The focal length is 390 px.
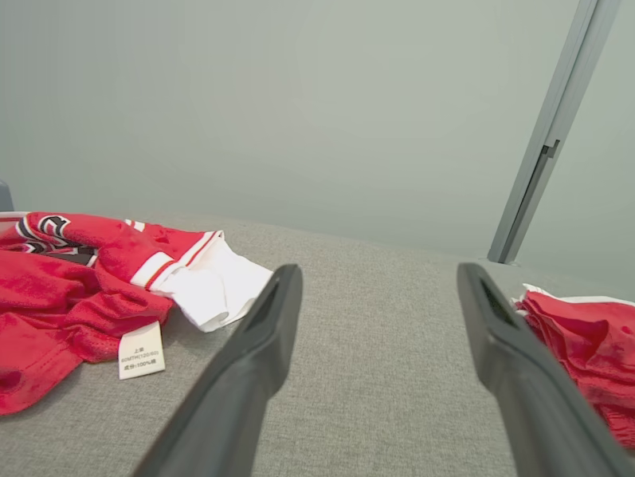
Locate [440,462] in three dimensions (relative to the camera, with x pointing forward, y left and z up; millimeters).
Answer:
(216, -69, -126)

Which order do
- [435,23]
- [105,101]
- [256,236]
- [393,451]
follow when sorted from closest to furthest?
1. [393,451]
2. [256,236]
3. [435,23]
4. [105,101]

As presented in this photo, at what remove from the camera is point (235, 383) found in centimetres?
7.2

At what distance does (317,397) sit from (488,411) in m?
0.112

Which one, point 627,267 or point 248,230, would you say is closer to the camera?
point 248,230

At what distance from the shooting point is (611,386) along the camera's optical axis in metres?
0.221

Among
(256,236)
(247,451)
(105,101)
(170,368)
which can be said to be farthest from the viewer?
(105,101)

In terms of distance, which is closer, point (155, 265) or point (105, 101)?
point (155, 265)

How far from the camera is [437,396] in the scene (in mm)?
253

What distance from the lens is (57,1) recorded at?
2.096ft

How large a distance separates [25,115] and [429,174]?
2.301 ft

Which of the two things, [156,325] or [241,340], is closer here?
[241,340]

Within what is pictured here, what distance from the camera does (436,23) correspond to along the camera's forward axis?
1.920ft

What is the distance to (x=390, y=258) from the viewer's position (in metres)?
0.430

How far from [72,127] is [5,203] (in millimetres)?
218

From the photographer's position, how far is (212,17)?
0.625m

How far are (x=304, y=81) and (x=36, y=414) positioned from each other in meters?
0.561

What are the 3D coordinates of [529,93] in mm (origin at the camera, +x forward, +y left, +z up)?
(610, -359, 247)

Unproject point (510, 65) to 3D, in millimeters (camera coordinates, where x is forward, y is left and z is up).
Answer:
(596, -317, 287)

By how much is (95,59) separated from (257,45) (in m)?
0.263

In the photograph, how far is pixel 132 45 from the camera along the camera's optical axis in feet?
2.154

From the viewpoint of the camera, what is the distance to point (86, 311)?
26.6cm

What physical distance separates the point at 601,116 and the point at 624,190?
159 millimetres
